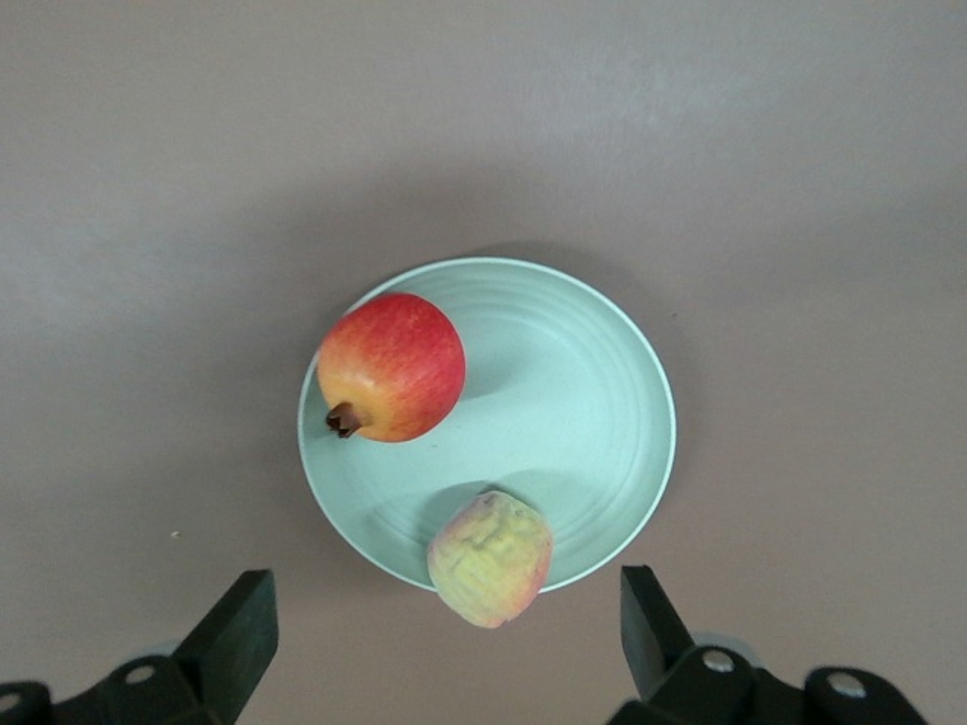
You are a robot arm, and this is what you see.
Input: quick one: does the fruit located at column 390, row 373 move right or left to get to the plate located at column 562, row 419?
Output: right
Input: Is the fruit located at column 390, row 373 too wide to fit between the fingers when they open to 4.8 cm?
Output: yes
